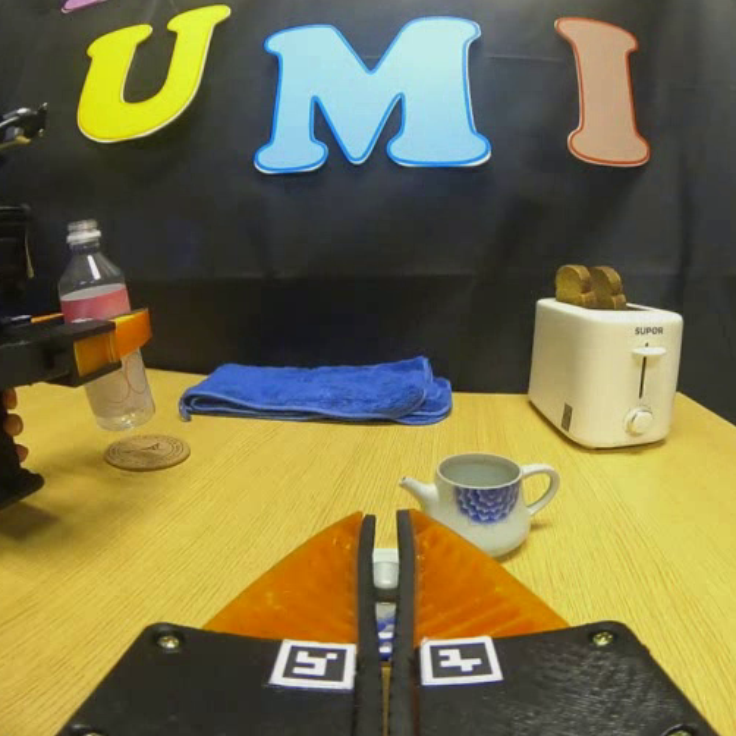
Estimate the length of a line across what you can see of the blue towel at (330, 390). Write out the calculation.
True size ≈ 35.5 cm
Edges: (186, 390), (449, 390)
Apparent size = 449 - 186 = 263 px
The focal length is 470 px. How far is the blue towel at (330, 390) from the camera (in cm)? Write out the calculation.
Distance = focal length × true size / apparent size = 470 × 35.5 / 263 = 63.4 cm
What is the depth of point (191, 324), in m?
0.733
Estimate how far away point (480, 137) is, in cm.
66.1
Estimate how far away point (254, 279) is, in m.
0.710
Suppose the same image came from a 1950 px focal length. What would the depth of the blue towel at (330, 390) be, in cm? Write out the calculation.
Distance = focal length × true size / apparent size = 1950 × 35.5 / 263 = 263.2 cm
